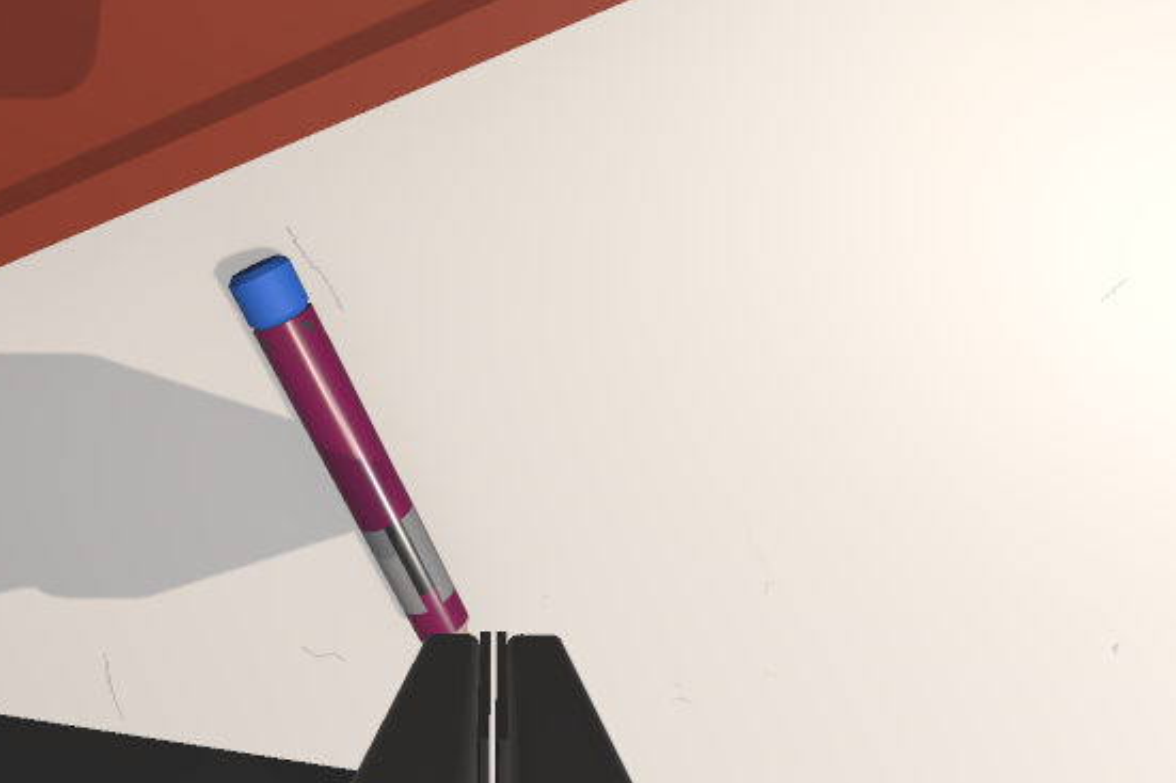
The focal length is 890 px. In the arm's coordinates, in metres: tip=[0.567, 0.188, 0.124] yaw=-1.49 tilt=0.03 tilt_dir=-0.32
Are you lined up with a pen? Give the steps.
Pen: pixel (348, 442)
Spot straight below the gripper: (491, 492)
Error right in the image ≈ -0.022 m
Error up in the image ≈ 0.014 m
Image right, in the arm's axes = (cos(yaw), sin(yaw)) = (cos(-1.49), sin(-1.49)) = (0.081, -0.997)
Image up, in the arm's axes = (-sin(yaw), cos(yaw)) = (0.997, 0.081)
Move = error right * image right + error up * image up = -0.022 * (0.081, -0.997) + 0.014 * (0.997, 0.081) = (0.012, 0.023) m
Goal = tip + move = (0.567, 0.188) + (0.012, 0.023) = (0.579, 0.211) m
Length of the move = sqrt(0.012^2 + 0.023^2) = 0.026 m
Lined up (within 0.02 m)? 0.026 >= 0.02, so no
